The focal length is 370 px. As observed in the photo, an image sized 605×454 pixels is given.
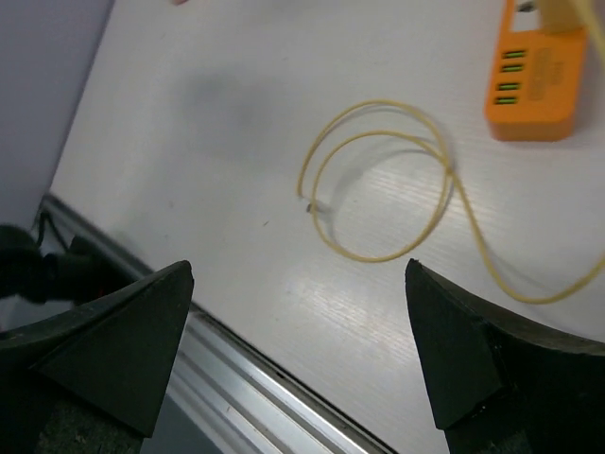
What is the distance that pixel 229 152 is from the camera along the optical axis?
0.420m

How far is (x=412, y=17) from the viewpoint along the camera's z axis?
0.316m

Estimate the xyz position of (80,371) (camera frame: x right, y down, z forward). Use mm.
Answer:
(-50, 32, 80)

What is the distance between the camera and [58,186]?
677 mm

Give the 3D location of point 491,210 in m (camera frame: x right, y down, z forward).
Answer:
(0.124, -0.010, 0.254)

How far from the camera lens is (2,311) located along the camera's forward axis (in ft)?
2.343

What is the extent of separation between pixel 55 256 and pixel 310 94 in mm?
380

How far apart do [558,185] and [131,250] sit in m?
0.481

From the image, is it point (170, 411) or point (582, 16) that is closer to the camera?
point (582, 16)

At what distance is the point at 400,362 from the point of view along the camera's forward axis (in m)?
0.270

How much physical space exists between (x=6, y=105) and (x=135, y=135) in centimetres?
27.3

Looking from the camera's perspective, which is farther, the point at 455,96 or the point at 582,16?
the point at 455,96

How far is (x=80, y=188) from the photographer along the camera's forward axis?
0.620m

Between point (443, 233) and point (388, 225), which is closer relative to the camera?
point (443, 233)

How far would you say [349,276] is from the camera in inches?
12.07

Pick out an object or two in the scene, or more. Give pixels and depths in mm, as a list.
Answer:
- strip [544, 80]: 221 mm
- metal rail [265, 377]: 335 mm

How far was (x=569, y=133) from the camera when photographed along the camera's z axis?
0.232 m

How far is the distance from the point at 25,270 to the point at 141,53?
368mm
